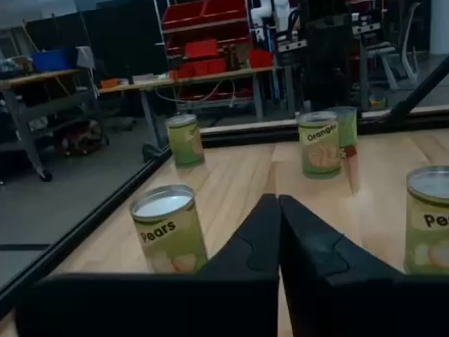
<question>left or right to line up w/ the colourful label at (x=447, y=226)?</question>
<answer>Should be right.</answer>
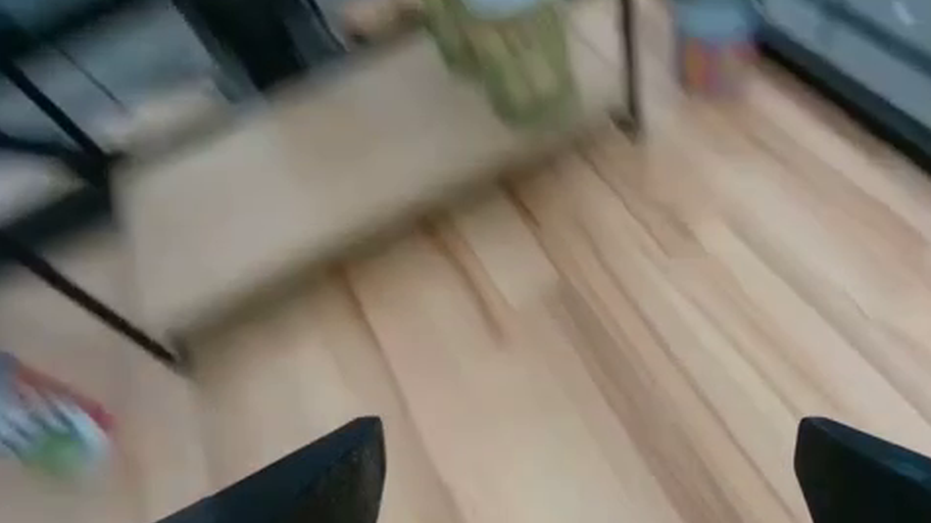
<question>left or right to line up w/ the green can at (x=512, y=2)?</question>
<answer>Should be left.</answer>
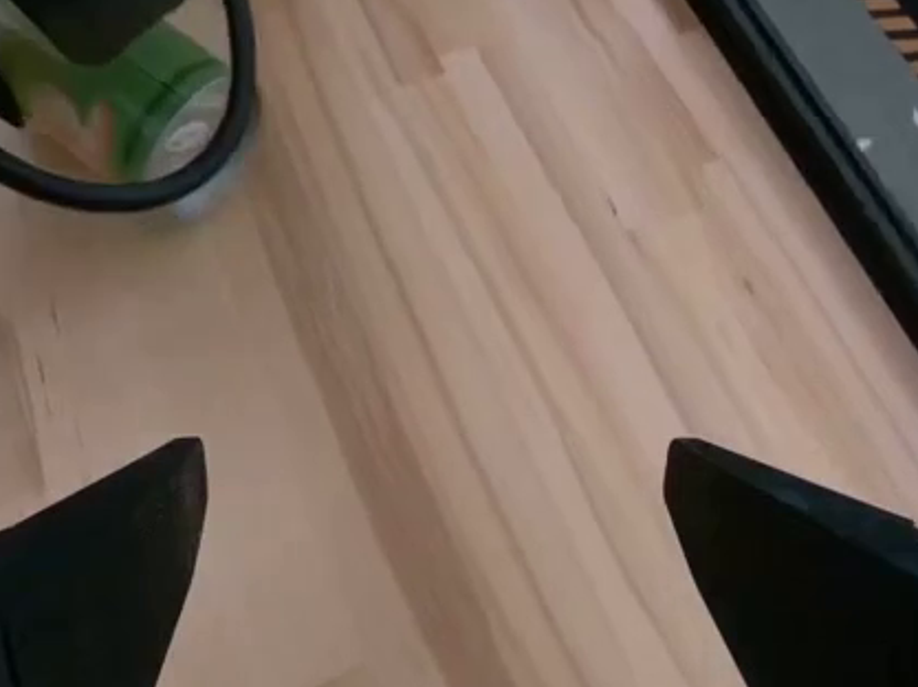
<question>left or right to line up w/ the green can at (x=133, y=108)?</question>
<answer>Should be left.</answer>
